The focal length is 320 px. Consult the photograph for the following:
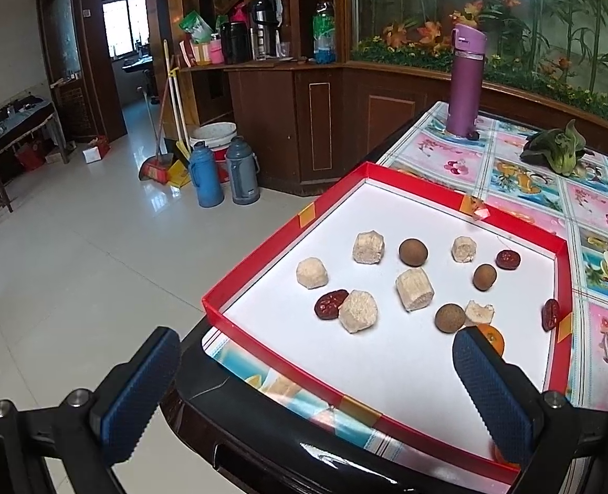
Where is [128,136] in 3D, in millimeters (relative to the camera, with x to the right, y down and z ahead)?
(-1892, -1172, 2964)

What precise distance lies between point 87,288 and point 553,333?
168.6cm

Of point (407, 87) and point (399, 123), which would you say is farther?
point (399, 123)

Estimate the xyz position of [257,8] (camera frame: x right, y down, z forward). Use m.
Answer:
(-0.272, -1.307, 1.410)

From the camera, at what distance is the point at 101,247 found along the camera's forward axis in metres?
1.545

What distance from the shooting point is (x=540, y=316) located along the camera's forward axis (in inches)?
8.92

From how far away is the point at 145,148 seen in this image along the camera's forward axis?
260.3 centimetres

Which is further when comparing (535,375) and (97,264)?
(97,264)

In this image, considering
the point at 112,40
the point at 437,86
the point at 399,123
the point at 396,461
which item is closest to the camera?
the point at 396,461

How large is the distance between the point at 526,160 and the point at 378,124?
1.071m

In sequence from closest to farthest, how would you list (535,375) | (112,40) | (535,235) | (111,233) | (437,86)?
(535,375) < (535,235) < (437,86) < (111,233) < (112,40)

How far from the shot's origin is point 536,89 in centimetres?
99.5

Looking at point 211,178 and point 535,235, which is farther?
point 211,178

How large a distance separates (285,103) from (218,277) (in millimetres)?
873

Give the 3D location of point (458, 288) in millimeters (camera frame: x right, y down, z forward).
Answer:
(133, 37, 256)

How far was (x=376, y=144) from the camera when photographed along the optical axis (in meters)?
1.522

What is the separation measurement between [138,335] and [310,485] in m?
1.185

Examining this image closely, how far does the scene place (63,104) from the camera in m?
2.910

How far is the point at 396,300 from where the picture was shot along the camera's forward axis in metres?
0.250

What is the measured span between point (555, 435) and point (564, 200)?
0.482 m

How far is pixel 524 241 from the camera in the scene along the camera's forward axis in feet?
0.969

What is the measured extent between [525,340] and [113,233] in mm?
1923

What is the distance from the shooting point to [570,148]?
15.52 inches
